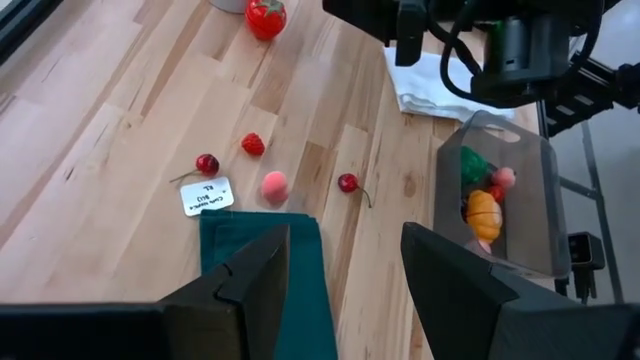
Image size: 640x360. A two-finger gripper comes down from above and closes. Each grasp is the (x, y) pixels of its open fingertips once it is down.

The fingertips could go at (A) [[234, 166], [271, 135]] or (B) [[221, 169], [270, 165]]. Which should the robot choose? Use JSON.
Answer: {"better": "A", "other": "misses"}

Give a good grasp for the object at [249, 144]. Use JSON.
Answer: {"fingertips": [[250, 167], [255, 128]]}

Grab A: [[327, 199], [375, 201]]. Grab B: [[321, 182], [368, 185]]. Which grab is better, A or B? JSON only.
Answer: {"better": "B", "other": "misses"}

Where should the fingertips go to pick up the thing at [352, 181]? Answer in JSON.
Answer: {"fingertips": [[332, 171], [357, 198]]}

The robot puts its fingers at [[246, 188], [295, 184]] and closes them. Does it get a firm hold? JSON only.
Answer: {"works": true}

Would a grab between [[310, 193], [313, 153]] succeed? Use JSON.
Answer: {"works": false, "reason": "misses"}

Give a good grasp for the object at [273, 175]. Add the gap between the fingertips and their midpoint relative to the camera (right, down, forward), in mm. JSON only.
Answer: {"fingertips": [[253, 180], [294, 203]], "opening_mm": 53, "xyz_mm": [-54, 10, 365]}

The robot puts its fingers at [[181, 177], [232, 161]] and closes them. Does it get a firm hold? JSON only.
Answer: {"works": true}

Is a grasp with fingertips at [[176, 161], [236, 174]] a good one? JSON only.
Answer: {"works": true}

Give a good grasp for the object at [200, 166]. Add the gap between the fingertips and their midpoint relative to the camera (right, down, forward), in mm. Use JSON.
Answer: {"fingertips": [[204, 184], [210, 152]], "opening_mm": 38, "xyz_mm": [-125, -16, 352]}

